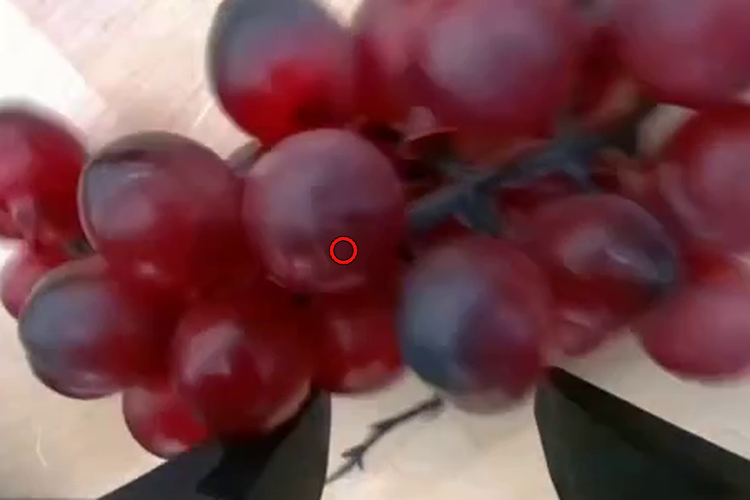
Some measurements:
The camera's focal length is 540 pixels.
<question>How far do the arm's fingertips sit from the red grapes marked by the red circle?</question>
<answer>5.2cm</answer>
